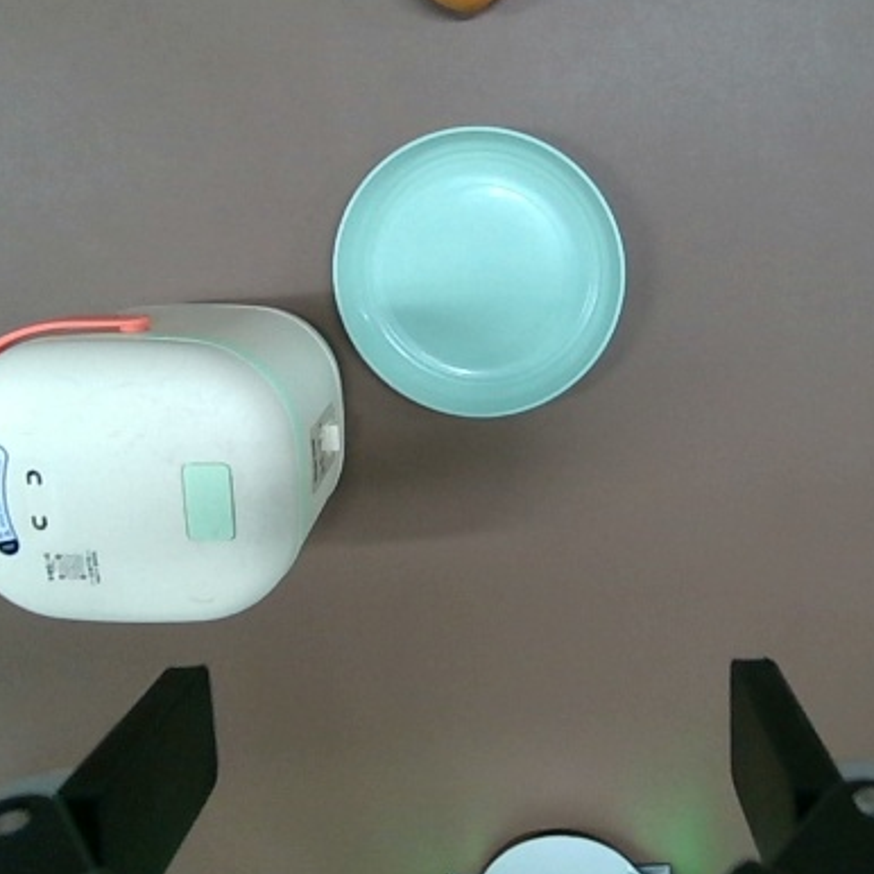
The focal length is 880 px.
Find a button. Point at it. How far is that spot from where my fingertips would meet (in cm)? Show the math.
Where the fingertips would meet: pixel (480, 652), depth ≈ 15.5 cm
Button: pixel (204, 481), depth ≈ 46.5 cm
Ahead = object depth − fingertip depth = 46.5 − 15.5 = 31.0 cm
Right of the fingertips ≈ -16.6 cm
Down from the fingertips ≈ 1.5 cm
Total distance = √(ahead² + right² + down²) = √(31.0² + (-16.6)² + 1.5²) = 35.2 cm
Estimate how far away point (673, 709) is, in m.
0.696
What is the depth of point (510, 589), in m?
0.676
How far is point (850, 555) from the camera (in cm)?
66.5
